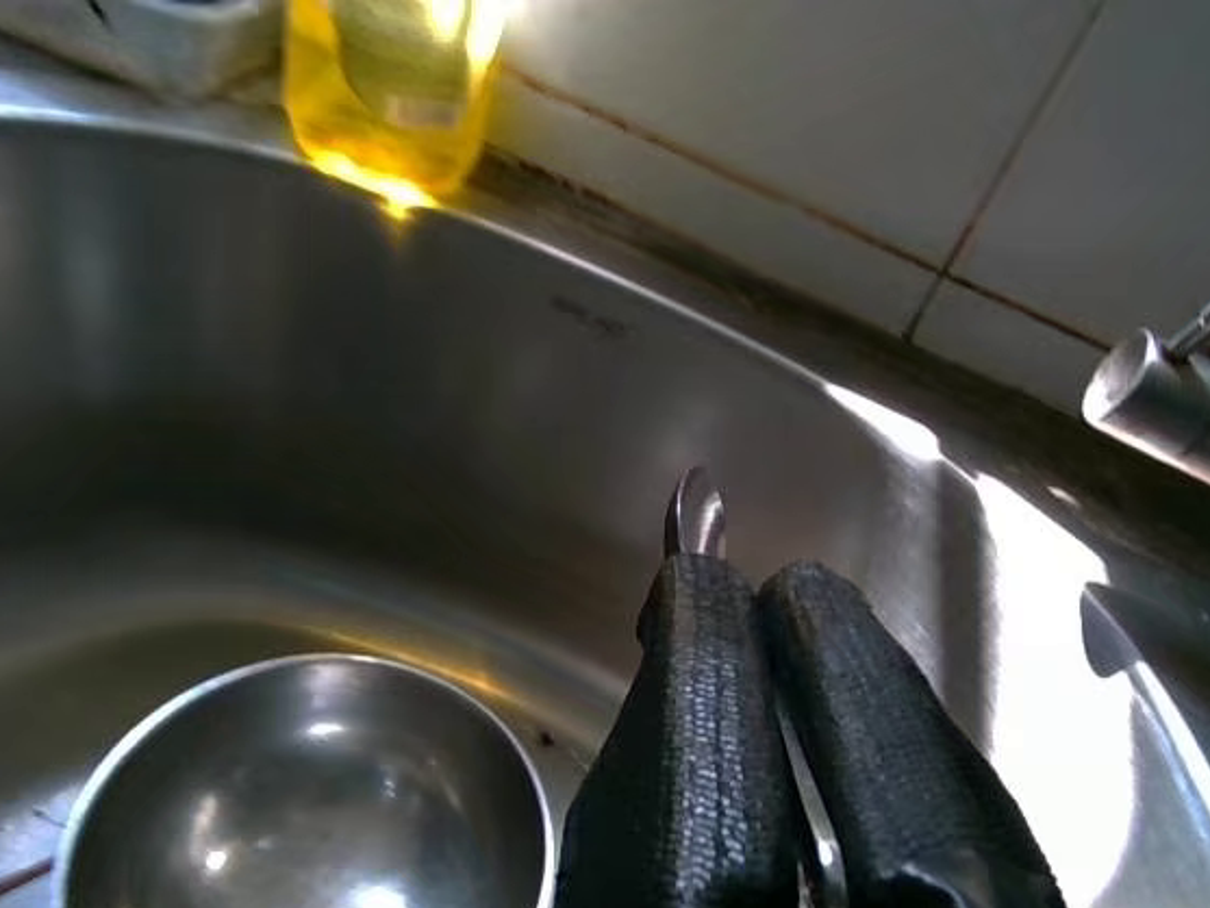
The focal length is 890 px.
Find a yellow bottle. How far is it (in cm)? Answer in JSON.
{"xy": [387, 77], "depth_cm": 29.7}
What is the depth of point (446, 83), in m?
0.305
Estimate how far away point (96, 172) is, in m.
0.294
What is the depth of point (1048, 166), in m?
0.323
